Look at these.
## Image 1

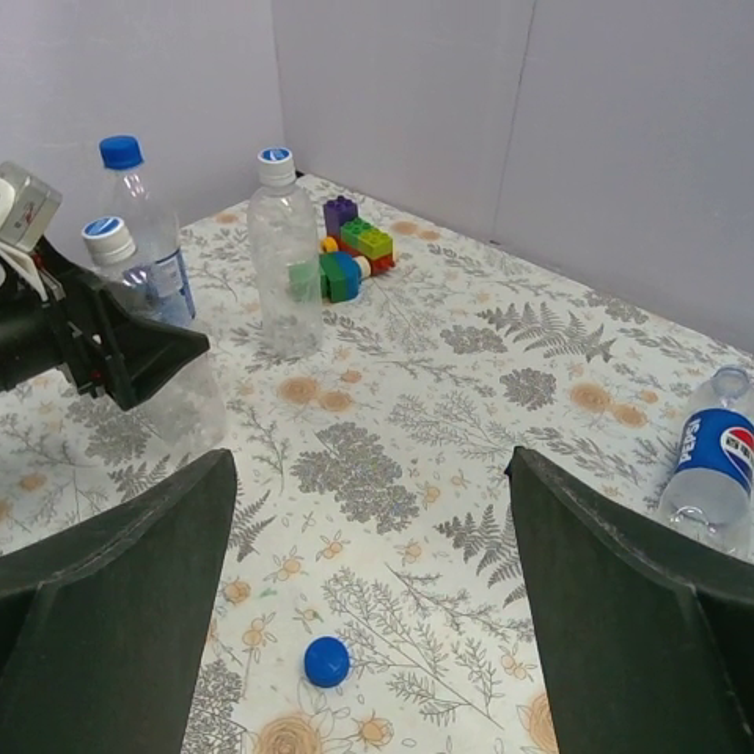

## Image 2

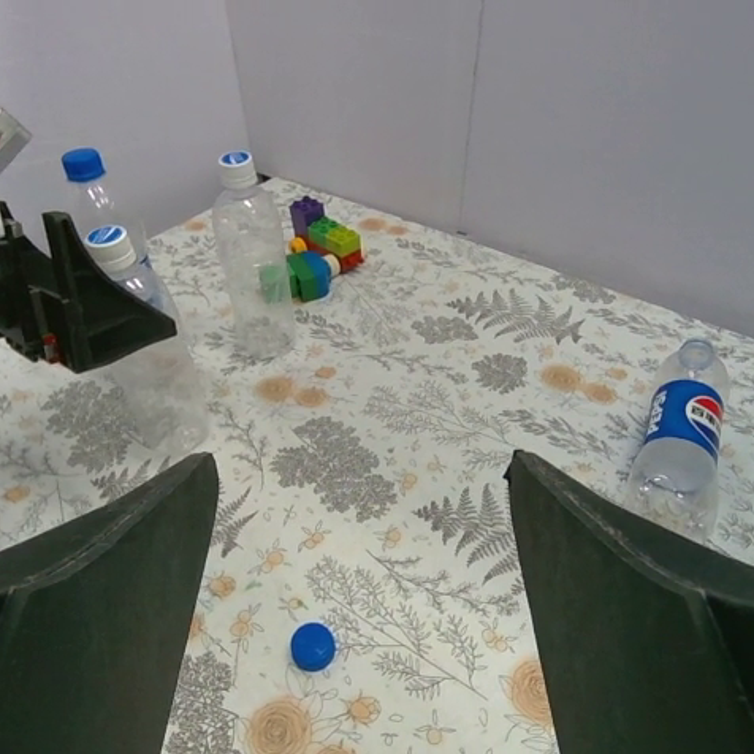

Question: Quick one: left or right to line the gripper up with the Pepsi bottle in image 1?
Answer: right

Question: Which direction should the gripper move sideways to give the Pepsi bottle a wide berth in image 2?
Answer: left

